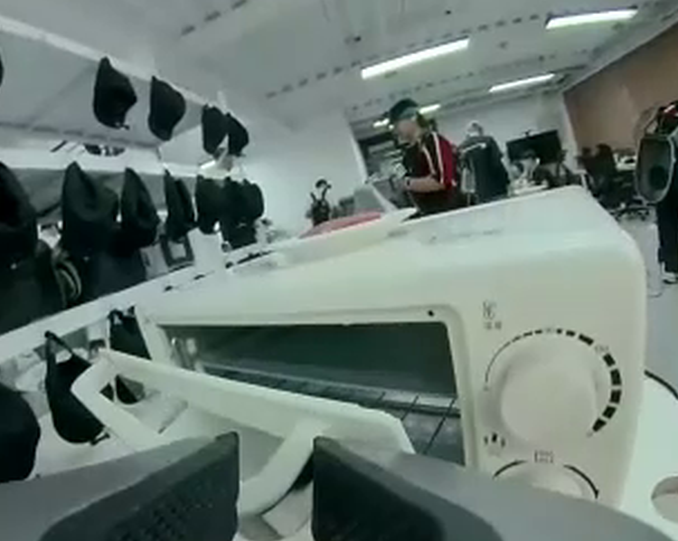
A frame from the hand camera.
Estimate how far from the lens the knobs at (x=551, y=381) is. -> ~0.128 meters
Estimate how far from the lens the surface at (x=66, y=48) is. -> ~0.747 meters
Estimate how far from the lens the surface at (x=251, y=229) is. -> ~1.905 meters
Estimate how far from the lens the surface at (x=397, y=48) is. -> ~3.897 meters
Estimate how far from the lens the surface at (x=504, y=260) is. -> ~0.135 meters
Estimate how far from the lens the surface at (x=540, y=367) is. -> ~0.130 meters
